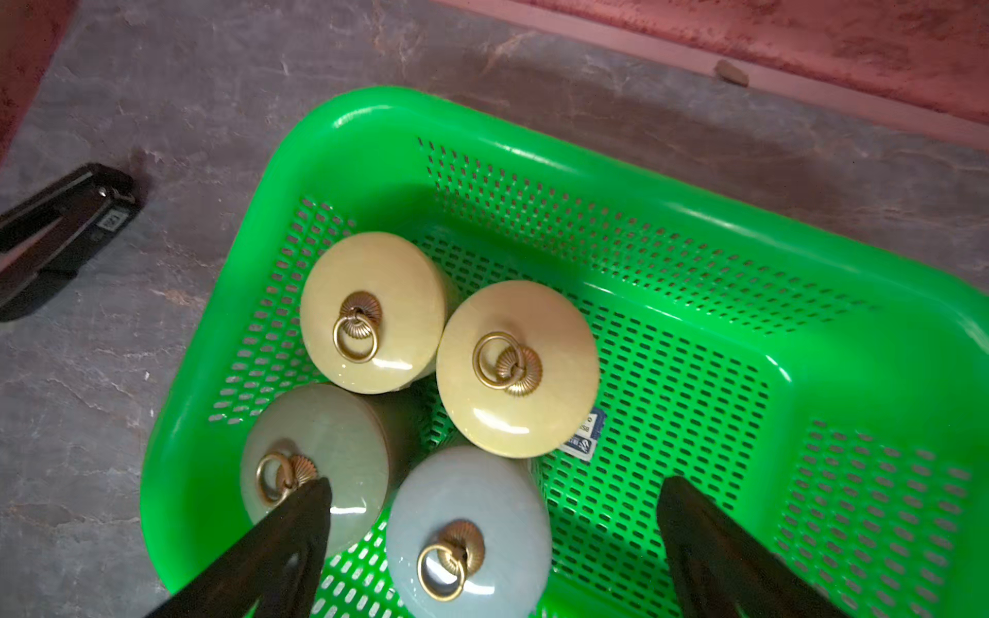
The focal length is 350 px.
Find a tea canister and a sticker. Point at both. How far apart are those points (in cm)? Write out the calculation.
Tea canister: at (379, 299), depth ≈ 17.8 cm
Sticker: at (582, 447), depth ≈ 24.5 cm
Offset in the image plane ≈ 15.5 cm
Depth offset = 24.5 - 17.8 = 6.7 cm
Total distance = sqrt(offset in the image plane^2 + depth offset^2) = sqrt(15.5^2 + 6.7^2) = 16.9 cm
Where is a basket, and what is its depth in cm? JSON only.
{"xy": [795, 355], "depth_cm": 22.0}
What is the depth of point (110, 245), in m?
0.31
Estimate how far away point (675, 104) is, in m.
0.27
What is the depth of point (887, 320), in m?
0.16
